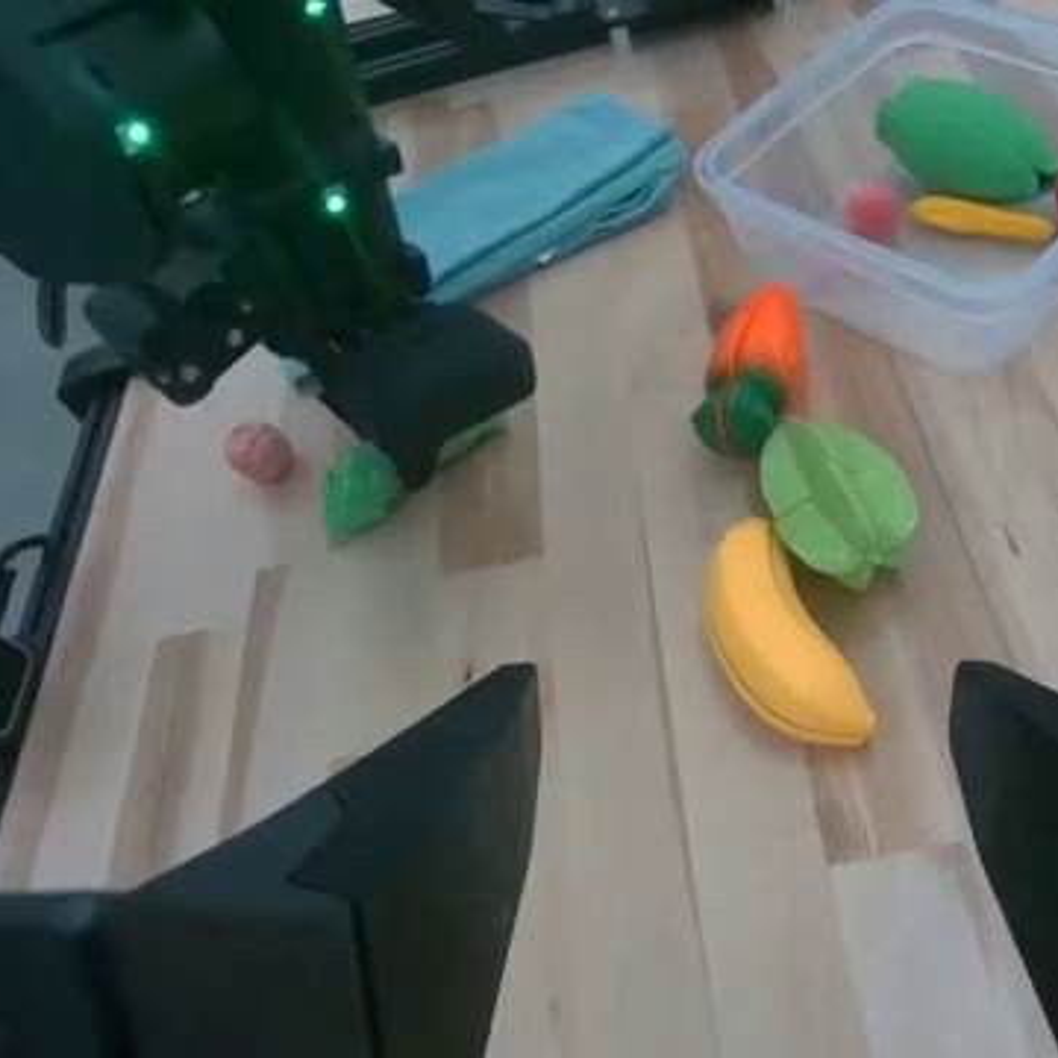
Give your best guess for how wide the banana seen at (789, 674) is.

4 centimeters

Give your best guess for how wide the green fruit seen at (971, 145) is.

5 centimeters

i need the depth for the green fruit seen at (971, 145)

44 centimeters

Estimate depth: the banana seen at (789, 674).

32 centimeters

